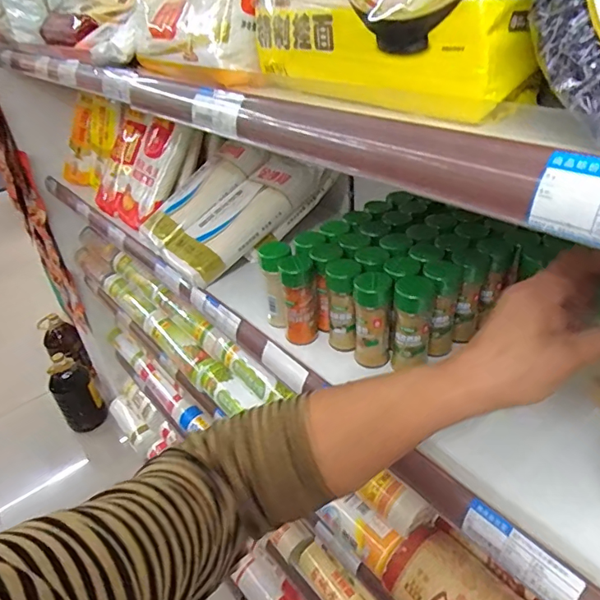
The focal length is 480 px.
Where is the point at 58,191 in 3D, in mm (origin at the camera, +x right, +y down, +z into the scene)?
(-586, -264, 1158)

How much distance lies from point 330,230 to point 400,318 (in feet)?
0.565

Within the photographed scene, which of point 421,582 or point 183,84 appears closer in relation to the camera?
point 183,84

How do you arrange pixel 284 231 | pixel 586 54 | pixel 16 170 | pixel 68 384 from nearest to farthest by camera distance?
pixel 586 54 < pixel 284 231 < pixel 16 170 < pixel 68 384

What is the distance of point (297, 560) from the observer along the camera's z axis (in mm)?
919

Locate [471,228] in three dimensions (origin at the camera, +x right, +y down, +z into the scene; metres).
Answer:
(0.215, -0.089, 0.598)

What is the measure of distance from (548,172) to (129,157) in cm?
88.1

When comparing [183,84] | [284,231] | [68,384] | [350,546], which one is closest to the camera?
[183,84]

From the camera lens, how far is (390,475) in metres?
0.624

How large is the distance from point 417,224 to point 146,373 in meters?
1.003

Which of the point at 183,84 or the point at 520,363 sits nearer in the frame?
the point at 520,363

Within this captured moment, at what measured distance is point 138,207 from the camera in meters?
0.890

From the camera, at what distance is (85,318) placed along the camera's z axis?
149.9cm

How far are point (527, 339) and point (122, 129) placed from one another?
947mm

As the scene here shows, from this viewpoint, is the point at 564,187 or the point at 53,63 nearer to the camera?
the point at 564,187

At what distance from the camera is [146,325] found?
1078 mm

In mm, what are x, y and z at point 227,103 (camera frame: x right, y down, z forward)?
(-66, -178, 431)

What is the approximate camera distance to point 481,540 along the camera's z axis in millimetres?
399

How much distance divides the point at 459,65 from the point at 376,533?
1.865 ft

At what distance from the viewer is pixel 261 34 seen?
1.370 feet

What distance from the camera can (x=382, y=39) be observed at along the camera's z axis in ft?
1.016

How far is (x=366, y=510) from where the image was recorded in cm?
65.7

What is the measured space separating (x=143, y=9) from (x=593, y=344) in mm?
588
